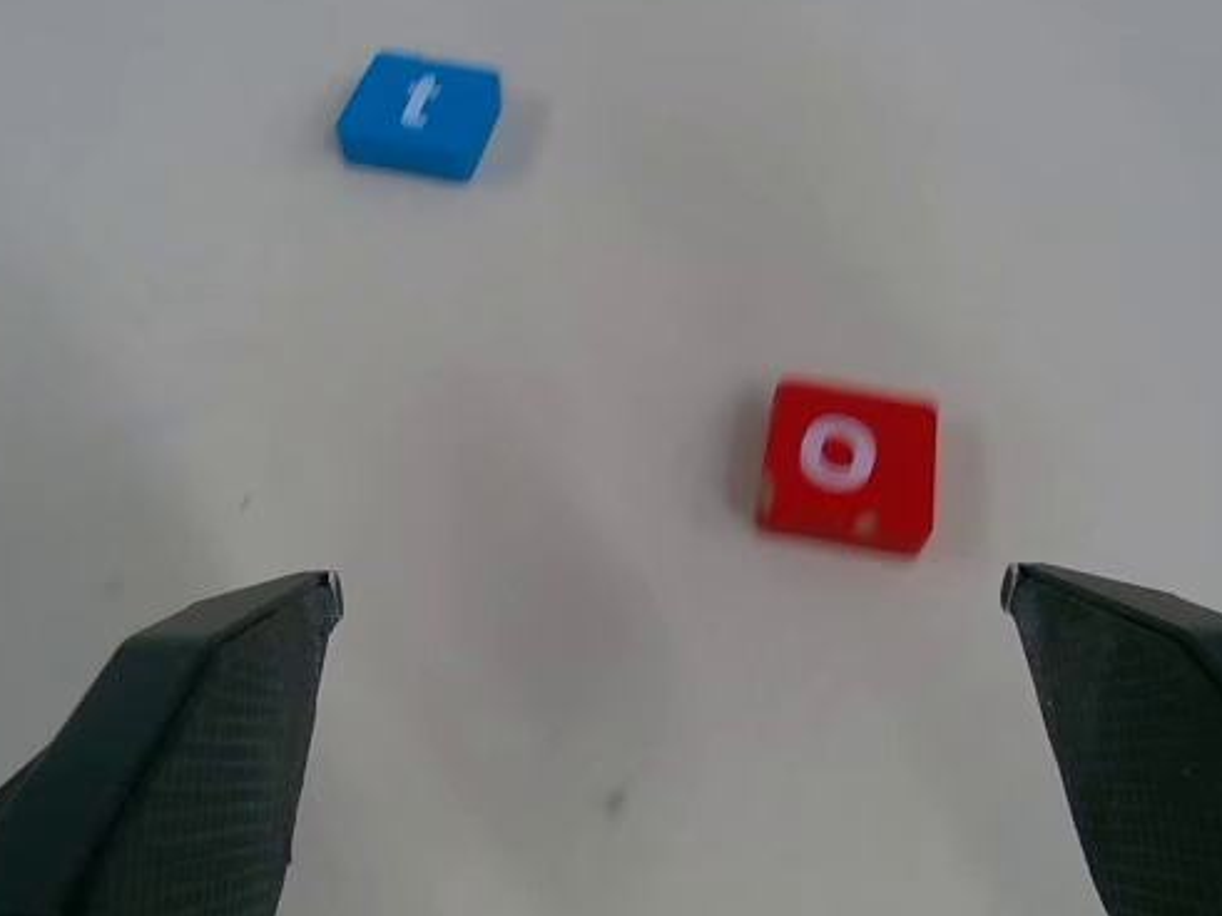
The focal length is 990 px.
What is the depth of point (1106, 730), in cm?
8.5
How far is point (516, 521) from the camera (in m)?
0.199
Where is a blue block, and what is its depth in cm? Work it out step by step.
Pixel: (419, 113)
Opposite edges: (348, 103), (493, 127)
Size in the image = sqrt((493 - 348)^2 + (127 - 103)^2) = 147 px
Actual size: about 3.7 cm
Depth = focal length * actual size / size in the image = 990 * 3.7 / 147 = 24.9 cm
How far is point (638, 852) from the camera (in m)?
0.167
